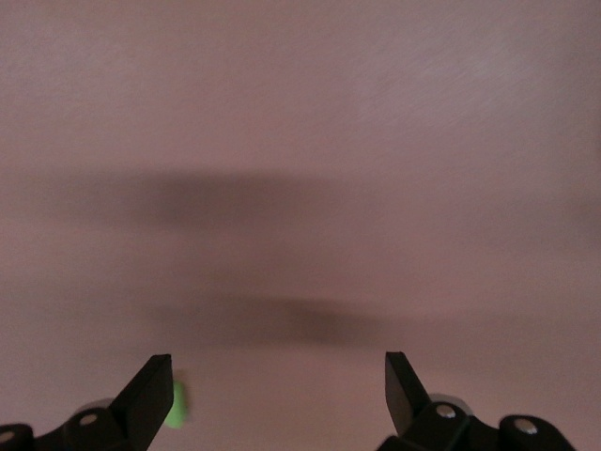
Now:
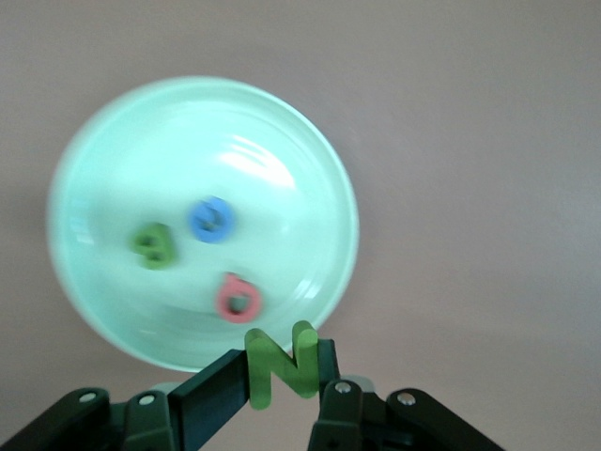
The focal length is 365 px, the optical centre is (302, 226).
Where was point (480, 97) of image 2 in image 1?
out of view
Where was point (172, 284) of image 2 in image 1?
out of view
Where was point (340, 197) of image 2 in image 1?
out of view
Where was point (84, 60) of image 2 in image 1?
out of view
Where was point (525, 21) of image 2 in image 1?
out of view
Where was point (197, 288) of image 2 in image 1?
out of view
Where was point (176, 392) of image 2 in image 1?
on the gripper
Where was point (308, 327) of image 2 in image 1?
moved
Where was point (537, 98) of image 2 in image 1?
out of view
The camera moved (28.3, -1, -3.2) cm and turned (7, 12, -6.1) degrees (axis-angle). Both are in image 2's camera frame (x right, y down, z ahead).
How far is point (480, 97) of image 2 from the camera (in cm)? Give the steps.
Same point in image 1: out of view, so can't triangulate
Depth by eye ≈ 27.6 cm
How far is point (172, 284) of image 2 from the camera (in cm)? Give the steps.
Same point in image 1: out of view, so can't triangulate
Depth by eye ≈ 26.3 cm
